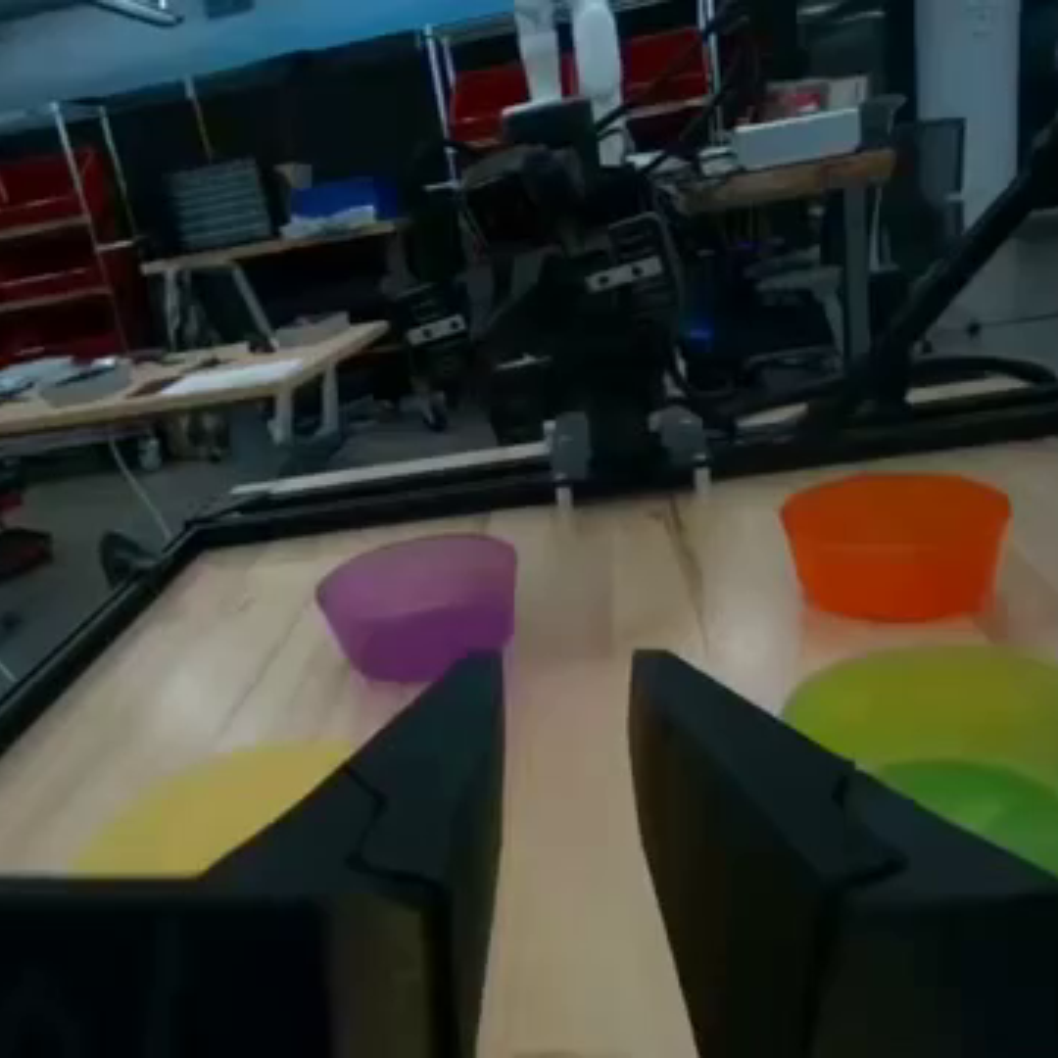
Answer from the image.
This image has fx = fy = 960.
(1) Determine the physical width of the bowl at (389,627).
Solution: 11 centimetres
